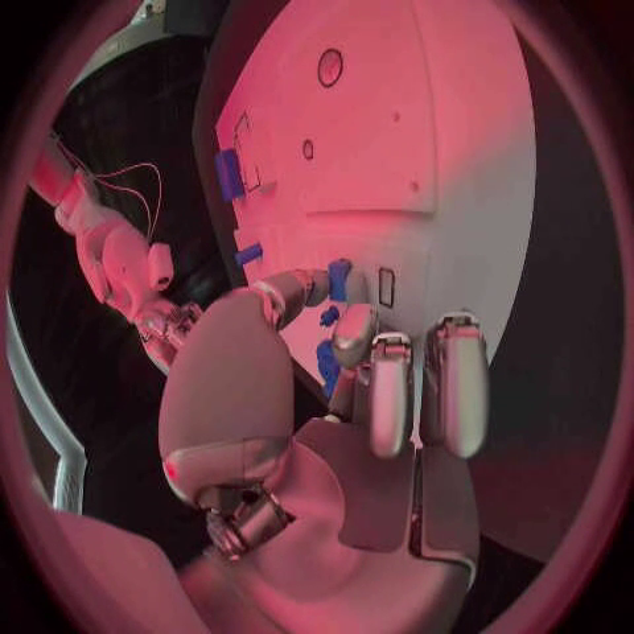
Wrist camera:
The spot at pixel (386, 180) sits 3.3 inches from the camera.
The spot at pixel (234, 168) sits 7.7 inches from the camera.
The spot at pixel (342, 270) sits 5.0 inches from the camera.
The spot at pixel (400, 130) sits 2.6 inches from the camera.
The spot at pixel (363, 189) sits 3.8 inches from the camera.
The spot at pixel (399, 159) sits 2.9 inches from the camera.
